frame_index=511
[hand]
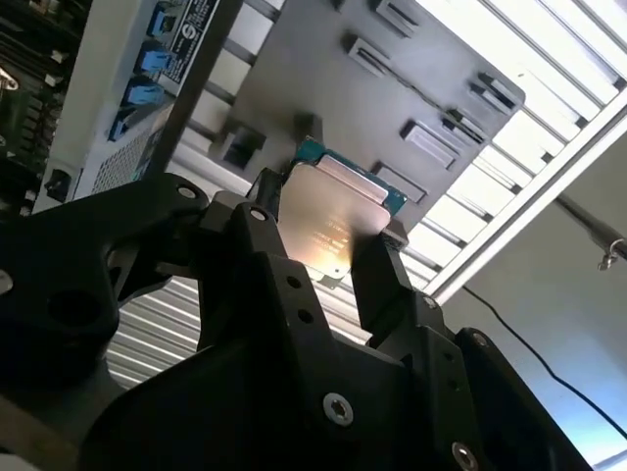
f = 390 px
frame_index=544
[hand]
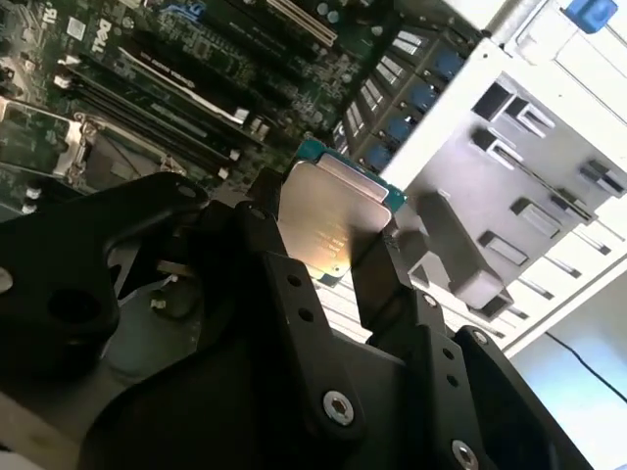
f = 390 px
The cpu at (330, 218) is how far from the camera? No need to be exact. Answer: 14 cm
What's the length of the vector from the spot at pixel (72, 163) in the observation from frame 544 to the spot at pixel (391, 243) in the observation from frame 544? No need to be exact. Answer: 33 cm
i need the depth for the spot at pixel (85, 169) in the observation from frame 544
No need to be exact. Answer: 36 cm
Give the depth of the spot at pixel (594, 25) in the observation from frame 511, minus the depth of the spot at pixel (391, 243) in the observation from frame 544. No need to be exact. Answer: 17 cm
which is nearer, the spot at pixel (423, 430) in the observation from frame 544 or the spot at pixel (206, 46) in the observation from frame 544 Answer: the spot at pixel (423, 430) in the observation from frame 544
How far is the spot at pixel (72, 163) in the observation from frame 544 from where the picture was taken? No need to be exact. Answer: 35 cm
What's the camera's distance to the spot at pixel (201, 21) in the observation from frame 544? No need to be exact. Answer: 29 cm
